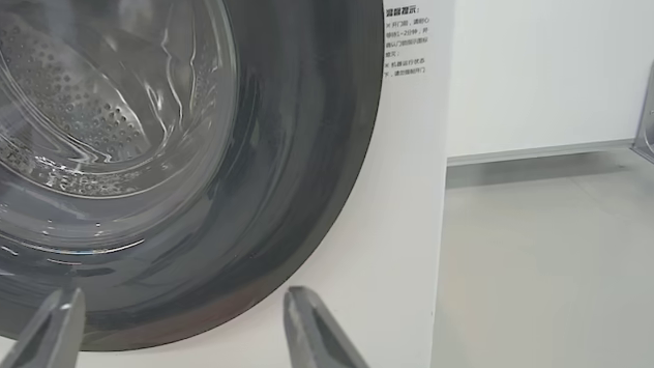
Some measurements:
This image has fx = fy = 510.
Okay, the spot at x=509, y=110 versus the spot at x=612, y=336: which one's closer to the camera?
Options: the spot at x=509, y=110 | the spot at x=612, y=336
the spot at x=612, y=336

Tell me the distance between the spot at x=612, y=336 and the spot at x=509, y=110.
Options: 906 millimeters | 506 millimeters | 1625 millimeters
506 millimeters

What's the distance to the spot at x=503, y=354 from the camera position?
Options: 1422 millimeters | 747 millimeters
747 millimeters

